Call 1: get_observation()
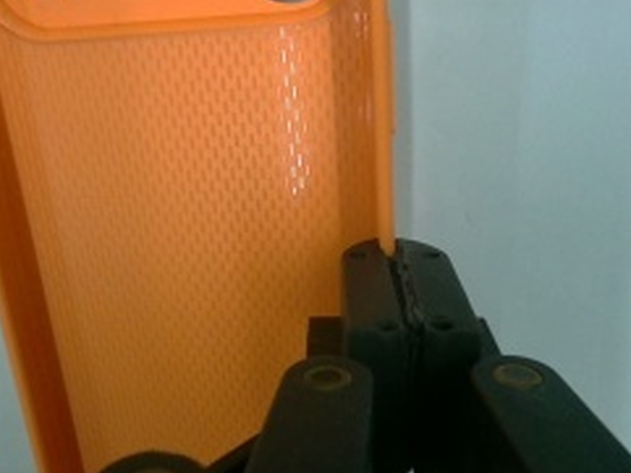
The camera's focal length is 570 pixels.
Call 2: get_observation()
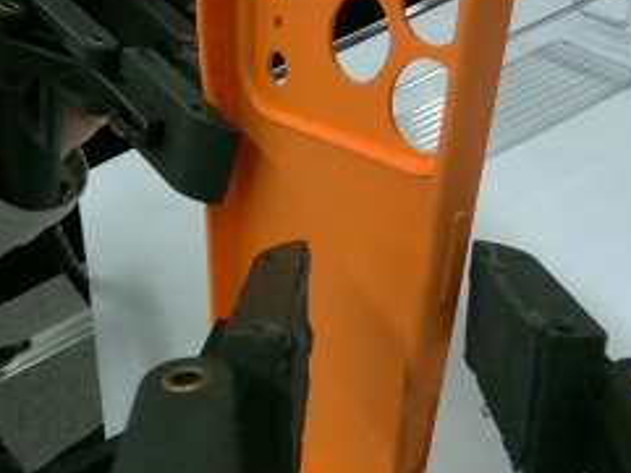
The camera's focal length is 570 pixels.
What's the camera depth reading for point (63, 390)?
110.8 cm.

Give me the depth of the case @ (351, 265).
14.9 cm.

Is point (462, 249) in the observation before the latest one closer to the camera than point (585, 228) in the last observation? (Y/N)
Y.

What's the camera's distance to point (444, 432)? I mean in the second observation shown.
23.2 cm.

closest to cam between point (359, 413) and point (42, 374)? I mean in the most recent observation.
Point (359, 413).

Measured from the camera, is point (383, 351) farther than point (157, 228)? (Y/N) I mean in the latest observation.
N.

